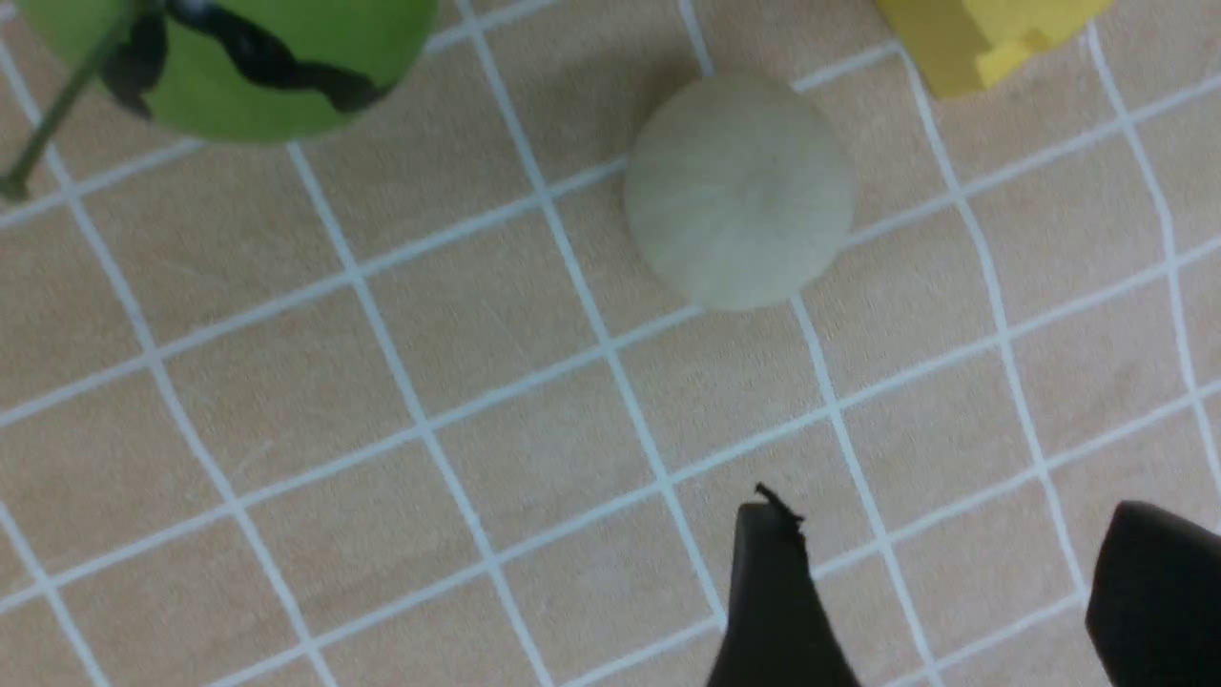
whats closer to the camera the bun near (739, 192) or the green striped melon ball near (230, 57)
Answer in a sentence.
When the bun near (739, 192) and the green striped melon ball near (230, 57) are compared by distance to the camera, the closer is the green striped melon ball.
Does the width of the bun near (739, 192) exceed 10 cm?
no
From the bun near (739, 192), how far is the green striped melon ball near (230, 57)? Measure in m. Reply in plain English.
Straight-line distance, the bun near (739, 192) to the green striped melon ball near (230, 57): 0.114 m.
